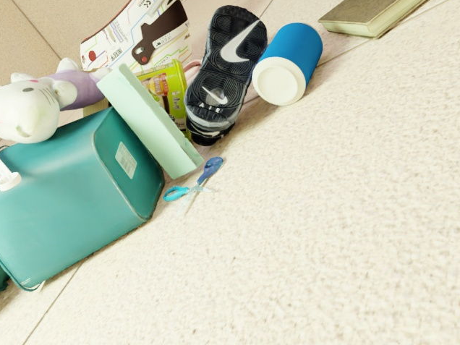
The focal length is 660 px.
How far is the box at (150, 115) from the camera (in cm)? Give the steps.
Edges: (109, 72), (190, 172)
Physical size parallel to the image plane ≈ 19.2 cm
Size in pixels = √((190 - 109)² + (172 - 72)²) = 129 px
Depth = focal length · physical size / size in pixels = 660 · 19.2 / 129 = 98.2 cm
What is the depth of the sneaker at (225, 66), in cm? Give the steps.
Edges: (246, 8), (199, 145)
Physical size parallel to the image plane ≈ 23.1 cm
Size in pixels = √((246 - 199)² + (145 - 8)²) = 145 px
Depth = focal length · physical size / size in pixels = 660 · 23.1 / 145 = 105.1 cm
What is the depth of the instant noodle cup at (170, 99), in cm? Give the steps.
Edges: (136, 73), (189, 137)
Physical size parallel to the image plane ≈ 14.1 cm
Size in pixels = √((189 - 136)² + (137 - 73)²) = 83 px
Depth = focal length · physical size / size in pixels = 660 · 14.1 / 83 = 112.1 cm
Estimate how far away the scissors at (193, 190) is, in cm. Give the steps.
Edges: (165, 201), (223, 159)
Physical size parallel to the image plane ≈ 9.9 cm
Size in pixels = √((223 - 165)² + (201 - 159)²) = 72 px
Depth = focal length · physical size / size in pixels = 660 · 9.9 / 72 = 90.8 cm
